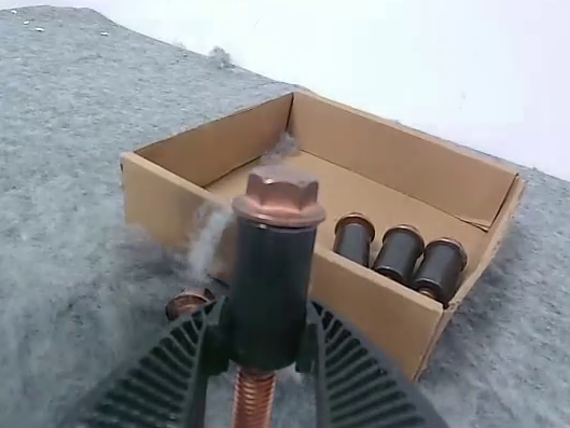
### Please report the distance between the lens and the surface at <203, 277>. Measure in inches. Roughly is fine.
About 8 in.

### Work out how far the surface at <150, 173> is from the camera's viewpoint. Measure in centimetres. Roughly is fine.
Estimated at 21 cm.

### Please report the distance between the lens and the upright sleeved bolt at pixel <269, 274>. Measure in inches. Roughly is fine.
The camera is 4 in from the upright sleeved bolt at pixel <269, 274>.

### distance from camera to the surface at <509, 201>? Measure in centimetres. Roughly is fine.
The surface at <509, 201> sits about 25 cm away.

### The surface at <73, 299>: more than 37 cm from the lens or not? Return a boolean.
False

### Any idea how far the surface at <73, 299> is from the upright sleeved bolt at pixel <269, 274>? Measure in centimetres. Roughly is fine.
Roughly 12 cm in a straight line.

